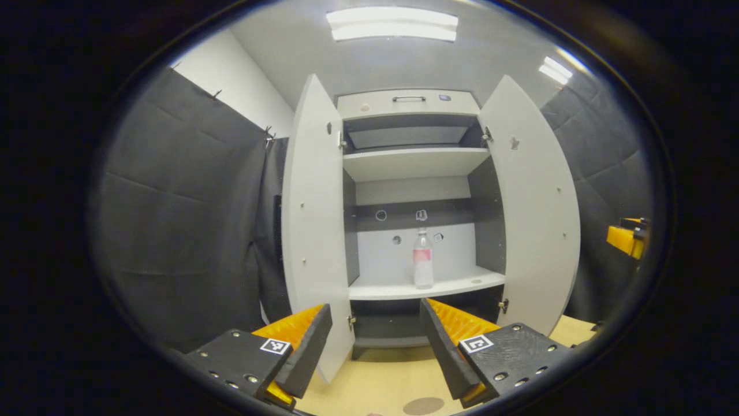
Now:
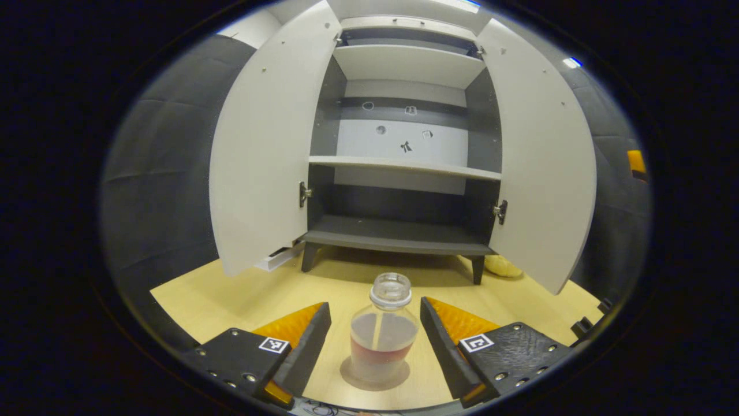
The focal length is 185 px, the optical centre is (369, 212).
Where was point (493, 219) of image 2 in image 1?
[498, 309]
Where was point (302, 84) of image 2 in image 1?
[331, 231]
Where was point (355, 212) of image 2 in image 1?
[384, 312]
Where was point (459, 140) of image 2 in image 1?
[467, 236]
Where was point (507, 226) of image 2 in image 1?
[508, 314]
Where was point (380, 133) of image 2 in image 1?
[396, 244]
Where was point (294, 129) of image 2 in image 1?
[335, 278]
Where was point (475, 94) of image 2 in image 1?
[478, 188]
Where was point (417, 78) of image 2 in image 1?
[422, 177]
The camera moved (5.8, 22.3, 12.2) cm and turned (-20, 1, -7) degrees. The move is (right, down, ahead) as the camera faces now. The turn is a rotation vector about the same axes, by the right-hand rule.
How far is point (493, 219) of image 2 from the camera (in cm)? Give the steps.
Match in image 1: (498, 309)
Lens distortion: too large to triangulate
Depth by eye ≈ 38.9 cm
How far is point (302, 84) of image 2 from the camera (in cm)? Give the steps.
Match in image 1: (331, 231)
Lens distortion: too large to triangulate
Depth by eye ≈ 31.0 cm
